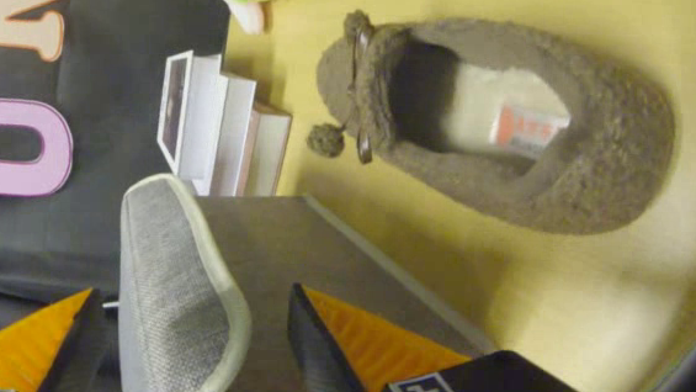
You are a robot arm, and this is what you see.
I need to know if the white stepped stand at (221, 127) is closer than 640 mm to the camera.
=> Yes.
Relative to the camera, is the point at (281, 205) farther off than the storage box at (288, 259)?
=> Yes.
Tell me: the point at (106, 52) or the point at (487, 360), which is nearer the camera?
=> The point at (487, 360).
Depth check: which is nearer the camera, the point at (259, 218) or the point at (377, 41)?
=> The point at (377, 41).
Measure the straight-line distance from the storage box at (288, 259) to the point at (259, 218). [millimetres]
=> 71 mm.
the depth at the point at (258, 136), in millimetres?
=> 424 mm.
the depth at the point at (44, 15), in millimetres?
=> 594 mm.
